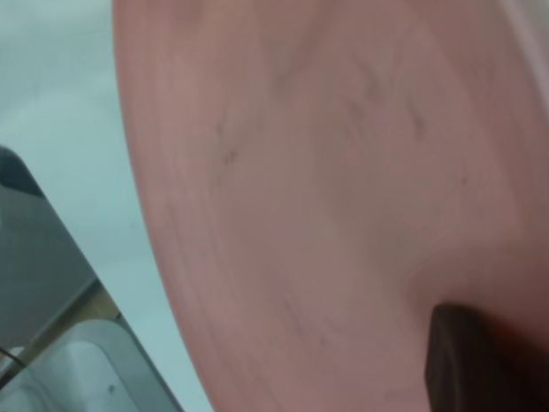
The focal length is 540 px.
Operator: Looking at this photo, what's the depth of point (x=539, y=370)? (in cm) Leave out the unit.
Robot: 11.0
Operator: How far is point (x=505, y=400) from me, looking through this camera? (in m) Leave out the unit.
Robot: 0.083
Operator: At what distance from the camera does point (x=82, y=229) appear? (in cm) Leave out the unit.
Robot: 33.4
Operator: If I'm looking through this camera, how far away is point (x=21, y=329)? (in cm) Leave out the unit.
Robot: 115.8
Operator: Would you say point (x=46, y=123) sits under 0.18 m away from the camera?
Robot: Nope.
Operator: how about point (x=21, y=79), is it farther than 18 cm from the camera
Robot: Yep.
